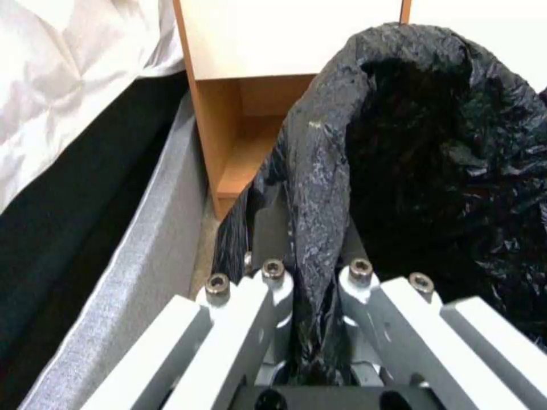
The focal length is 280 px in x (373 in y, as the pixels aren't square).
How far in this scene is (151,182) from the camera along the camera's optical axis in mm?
495

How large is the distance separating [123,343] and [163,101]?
371 millimetres

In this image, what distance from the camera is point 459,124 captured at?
7.50 inches

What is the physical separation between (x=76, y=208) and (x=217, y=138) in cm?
34.7

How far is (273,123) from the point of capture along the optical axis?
0.843 meters

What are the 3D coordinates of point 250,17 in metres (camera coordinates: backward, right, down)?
(-0.451, -0.035, -0.228)

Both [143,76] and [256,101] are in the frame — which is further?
[256,101]

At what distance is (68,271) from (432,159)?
39.9 cm

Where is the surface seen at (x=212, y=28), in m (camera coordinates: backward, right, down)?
(-0.467, -0.101, -0.223)

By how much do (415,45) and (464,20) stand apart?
38.4 centimetres

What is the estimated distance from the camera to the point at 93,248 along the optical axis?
37.6 cm

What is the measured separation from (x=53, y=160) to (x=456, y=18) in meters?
0.564

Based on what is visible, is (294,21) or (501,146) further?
(294,21)

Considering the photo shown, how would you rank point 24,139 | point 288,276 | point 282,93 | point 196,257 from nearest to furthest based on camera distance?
point 288,276
point 24,139
point 196,257
point 282,93

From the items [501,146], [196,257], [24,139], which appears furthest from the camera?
[196,257]

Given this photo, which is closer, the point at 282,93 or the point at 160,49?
the point at 160,49

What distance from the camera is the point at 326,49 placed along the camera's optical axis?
1.518ft

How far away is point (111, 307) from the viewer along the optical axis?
0.349 metres

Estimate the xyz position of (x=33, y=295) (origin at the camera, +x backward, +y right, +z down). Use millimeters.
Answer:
(-294, -253, 72)

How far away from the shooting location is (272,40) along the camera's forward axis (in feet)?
1.525

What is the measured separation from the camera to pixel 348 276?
0.336 ft

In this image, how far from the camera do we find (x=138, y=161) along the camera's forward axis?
1.584 feet

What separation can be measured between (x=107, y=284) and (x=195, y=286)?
0.232 meters
